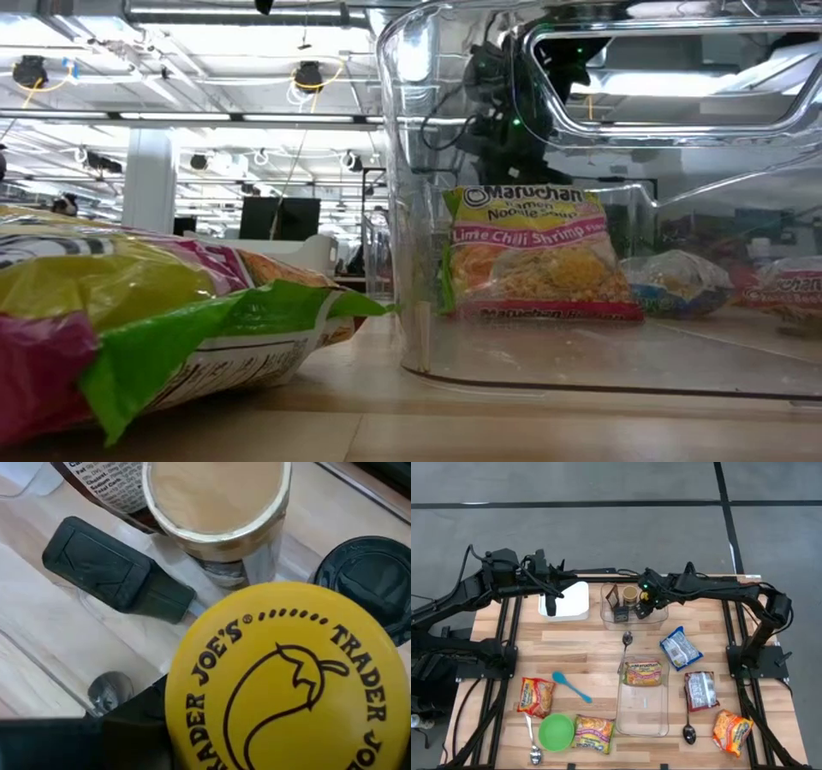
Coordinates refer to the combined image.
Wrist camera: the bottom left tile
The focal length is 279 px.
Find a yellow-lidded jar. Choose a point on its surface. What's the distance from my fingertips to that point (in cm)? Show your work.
Where the fingertips would meet: pixel (267, 664), depth ~ 10.9 cm
Yellow-lidded jar: pixel (288, 685), depth ~ 5.3 cm
Ahead = object depth - fingertip depth = 5.3 - 10.9 = -5.6 cm
Right of the fingertips ~ -0.1 cm
Down from the fingertips ~ -0.5 cm
Distance = sqrt(ahead**2 + right**2 + down**2) = sqrt((-5.6)**2 + (-0.1)**2 + (-0.5)**2) = 5.6 cm
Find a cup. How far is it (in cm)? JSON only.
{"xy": [216, 501], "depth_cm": 10.6}
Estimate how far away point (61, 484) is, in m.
0.24
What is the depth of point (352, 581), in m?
0.10
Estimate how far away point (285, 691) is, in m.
0.05
